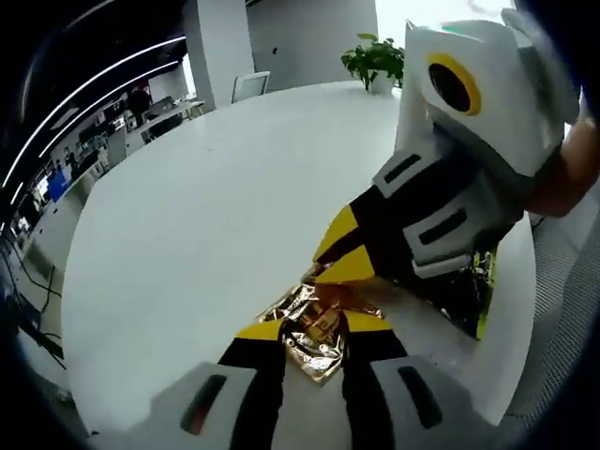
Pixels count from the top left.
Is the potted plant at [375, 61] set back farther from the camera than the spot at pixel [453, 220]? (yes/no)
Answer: Yes
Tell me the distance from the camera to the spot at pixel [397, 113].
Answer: 472 millimetres
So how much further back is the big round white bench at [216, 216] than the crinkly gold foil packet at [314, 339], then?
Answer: 99 millimetres
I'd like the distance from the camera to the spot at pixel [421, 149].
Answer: 100 millimetres
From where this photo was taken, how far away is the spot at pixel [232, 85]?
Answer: 2132 millimetres
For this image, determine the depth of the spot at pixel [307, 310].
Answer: 127 millimetres
